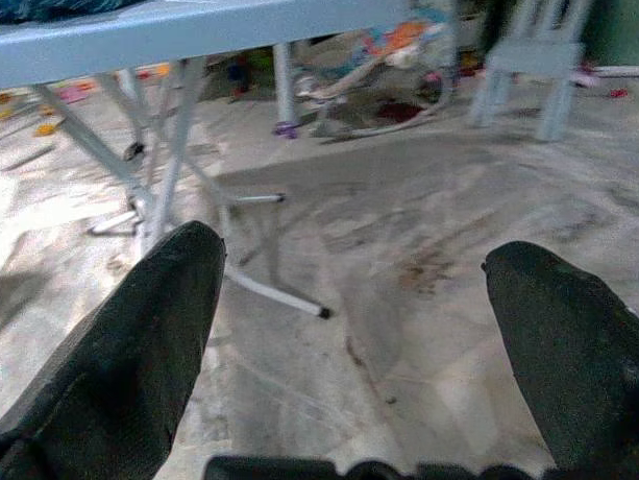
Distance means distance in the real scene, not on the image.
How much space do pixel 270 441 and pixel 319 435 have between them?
0.094 metres

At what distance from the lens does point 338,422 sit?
82.9 cm

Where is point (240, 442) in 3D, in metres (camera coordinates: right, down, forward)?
(-0.151, 0.387, 0.811)

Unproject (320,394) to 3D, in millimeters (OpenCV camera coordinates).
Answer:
(2, 316, 868)

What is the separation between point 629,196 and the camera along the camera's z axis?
1275 millimetres

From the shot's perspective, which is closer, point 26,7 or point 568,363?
point 568,363

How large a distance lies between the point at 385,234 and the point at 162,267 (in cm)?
113.1

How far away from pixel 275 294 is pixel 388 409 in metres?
0.338

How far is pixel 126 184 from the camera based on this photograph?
750 mm

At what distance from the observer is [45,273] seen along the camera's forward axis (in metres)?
1.148

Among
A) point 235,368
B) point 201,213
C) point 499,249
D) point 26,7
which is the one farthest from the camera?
point 201,213

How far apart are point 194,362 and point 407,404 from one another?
846 mm

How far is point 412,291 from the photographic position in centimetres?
103.9

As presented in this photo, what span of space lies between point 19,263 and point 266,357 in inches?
30.98

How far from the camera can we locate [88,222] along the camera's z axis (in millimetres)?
1292

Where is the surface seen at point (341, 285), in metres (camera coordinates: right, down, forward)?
(0.055, 0.114, 1.062)

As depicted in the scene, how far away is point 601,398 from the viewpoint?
2.59 inches

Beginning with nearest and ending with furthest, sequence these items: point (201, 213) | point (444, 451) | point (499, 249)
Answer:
point (499, 249), point (444, 451), point (201, 213)

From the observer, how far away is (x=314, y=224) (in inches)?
48.27

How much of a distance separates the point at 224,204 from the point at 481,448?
36.58 inches

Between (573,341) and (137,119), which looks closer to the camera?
(573,341)

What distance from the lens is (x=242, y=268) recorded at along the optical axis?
112.0cm

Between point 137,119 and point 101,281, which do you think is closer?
point 137,119
